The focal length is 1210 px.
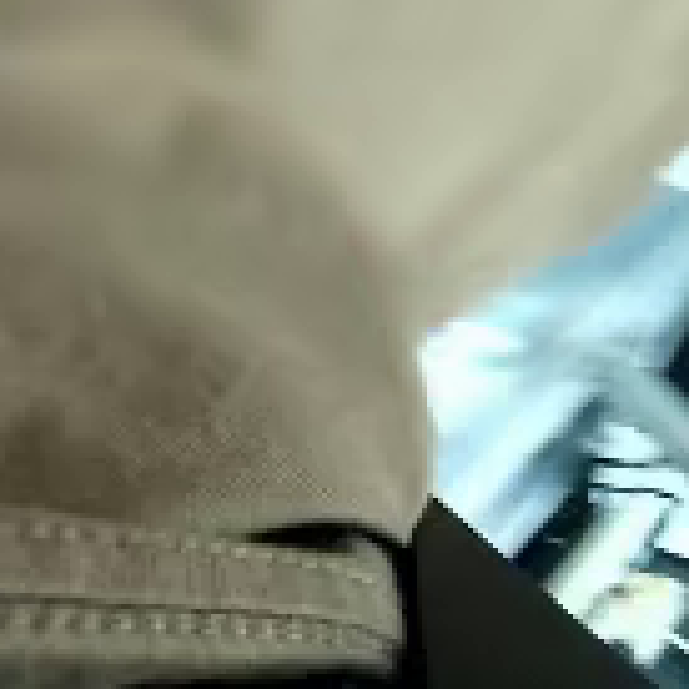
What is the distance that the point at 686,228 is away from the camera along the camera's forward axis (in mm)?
666

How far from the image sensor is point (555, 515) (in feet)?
2.42

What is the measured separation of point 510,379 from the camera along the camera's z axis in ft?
1.76

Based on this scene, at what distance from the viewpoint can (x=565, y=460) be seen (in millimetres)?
714

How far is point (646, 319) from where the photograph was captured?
2.092ft

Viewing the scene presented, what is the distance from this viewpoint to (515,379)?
541 mm

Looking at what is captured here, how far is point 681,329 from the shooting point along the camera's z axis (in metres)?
0.71

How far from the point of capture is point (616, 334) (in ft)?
1.97
